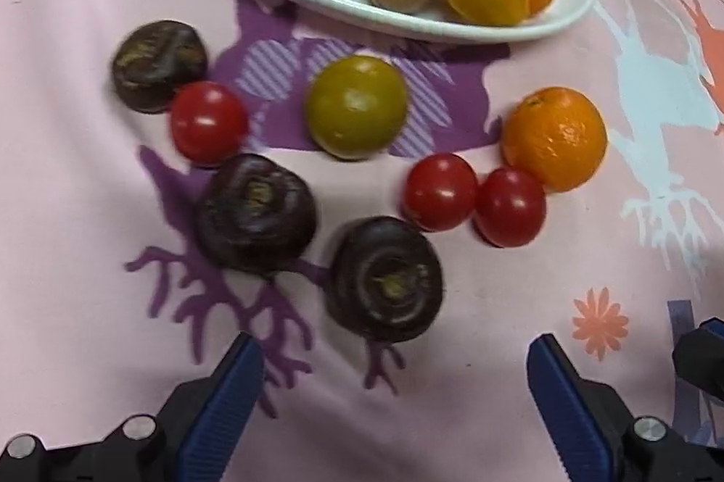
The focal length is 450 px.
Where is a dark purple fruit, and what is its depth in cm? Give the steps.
Position in the image: (256, 222)
Endpoints: (232, 269), (282, 167)
Size in pixels = sqrt((282 - 232)^2 + (269 - 167)^2) = 114 px
Actual size: about 3.9 cm
Depth = focal length * actual size / size in pixels = 450 * 3.9 / 114 = 15.4 cm
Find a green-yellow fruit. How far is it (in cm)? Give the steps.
Position in the image: (357, 104)
Endpoints: (356, 55), (356, 159)
Size in pixels = 159 - 55 = 104 px
Actual size: about 3.9 cm
Depth = focal length * actual size / size in pixels = 450 * 3.9 / 104 = 16.9 cm
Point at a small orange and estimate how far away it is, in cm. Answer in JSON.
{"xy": [554, 136], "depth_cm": 16.8}
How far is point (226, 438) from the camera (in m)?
0.08
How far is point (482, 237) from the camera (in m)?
0.19
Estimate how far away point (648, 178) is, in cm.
22.6
